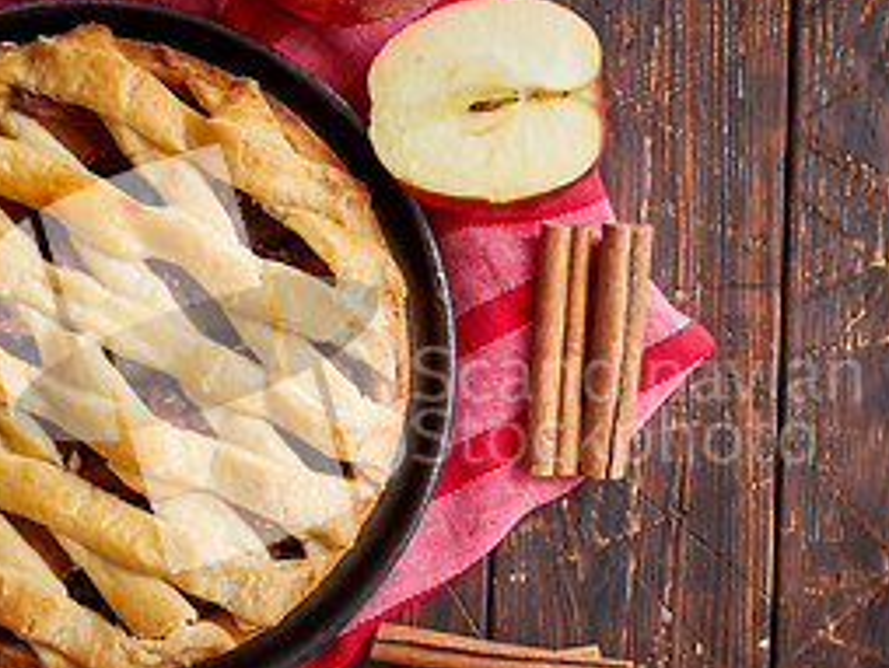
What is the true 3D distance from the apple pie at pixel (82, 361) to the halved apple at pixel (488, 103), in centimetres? Approx. 14.9 centimetres.
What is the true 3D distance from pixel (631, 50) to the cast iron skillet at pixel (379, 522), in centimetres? Approx. 18.2 centimetres.
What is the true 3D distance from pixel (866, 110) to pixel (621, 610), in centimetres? Approx. 19.1 centimetres.
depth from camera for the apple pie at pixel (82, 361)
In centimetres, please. Approx. 39.3 centimetres.
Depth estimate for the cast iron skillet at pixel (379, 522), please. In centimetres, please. Approx. 43.0 centimetres.
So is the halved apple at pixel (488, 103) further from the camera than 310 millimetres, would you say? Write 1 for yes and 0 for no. 1
